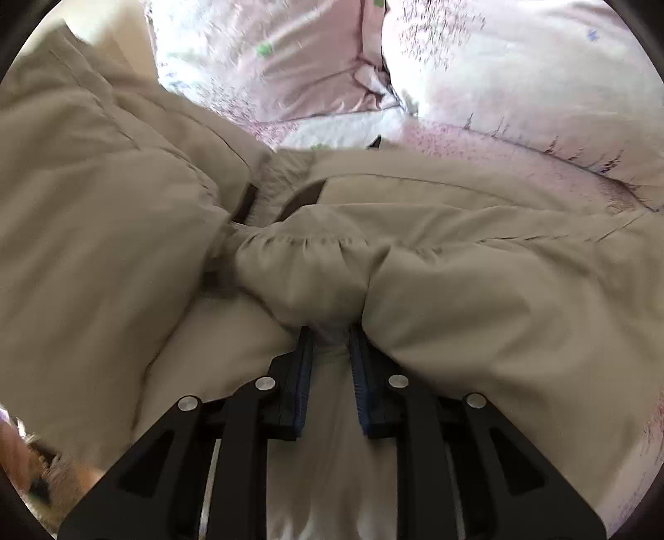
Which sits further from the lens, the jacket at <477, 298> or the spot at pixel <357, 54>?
The spot at pixel <357, 54>
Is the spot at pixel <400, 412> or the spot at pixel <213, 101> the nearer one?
The spot at pixel <400, 412>
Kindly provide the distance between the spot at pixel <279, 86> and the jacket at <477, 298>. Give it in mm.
368 millimeters
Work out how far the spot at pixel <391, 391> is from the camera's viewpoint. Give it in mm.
69 millimeters
